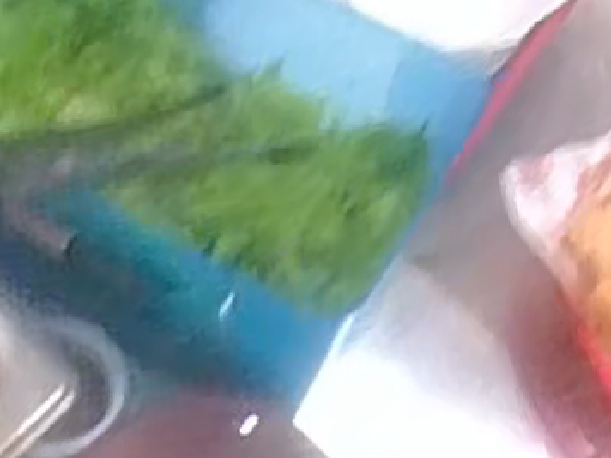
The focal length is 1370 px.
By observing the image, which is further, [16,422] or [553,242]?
[553,242]

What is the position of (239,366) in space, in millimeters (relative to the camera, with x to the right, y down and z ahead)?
(-25, 51, 510)

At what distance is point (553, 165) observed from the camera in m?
0.568

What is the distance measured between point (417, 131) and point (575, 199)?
0.256ft

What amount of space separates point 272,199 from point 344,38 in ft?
0.234

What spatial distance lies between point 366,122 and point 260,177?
0.047 m

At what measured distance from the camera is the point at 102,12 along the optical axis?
54.2 centimetres

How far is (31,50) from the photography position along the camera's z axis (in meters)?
0.528

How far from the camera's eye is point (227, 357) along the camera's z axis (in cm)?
51.0

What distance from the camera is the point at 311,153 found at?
535mm

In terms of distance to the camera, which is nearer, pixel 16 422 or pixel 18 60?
pixel 16 422

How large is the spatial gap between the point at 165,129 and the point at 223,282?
0.069 m

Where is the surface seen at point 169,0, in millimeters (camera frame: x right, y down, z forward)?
(-55, -92, 554)

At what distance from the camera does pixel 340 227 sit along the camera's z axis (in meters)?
0.520

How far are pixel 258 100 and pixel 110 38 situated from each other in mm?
64

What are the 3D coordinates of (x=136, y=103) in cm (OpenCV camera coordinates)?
(-6.6, -4.9, 53.6)

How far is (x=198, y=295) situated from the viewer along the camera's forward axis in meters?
0.511

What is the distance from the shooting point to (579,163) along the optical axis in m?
0.576

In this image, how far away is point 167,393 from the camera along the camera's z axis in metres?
0.512

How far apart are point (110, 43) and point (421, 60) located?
4.77 inches

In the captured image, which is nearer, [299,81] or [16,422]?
[16,422]
